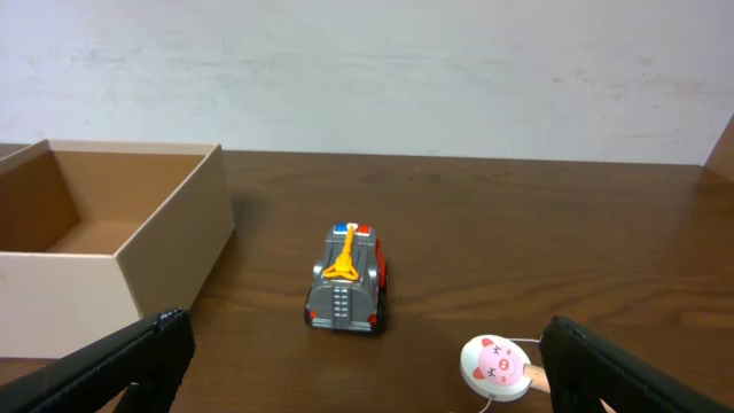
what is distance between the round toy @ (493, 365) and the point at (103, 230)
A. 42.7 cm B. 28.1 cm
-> A
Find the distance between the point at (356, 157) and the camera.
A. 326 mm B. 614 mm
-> B
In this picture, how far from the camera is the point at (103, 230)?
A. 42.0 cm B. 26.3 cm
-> A
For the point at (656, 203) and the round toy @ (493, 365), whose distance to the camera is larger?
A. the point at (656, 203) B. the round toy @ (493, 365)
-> A
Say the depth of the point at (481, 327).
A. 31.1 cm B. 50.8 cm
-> A
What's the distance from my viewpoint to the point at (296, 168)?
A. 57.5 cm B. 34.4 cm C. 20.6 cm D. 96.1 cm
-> A
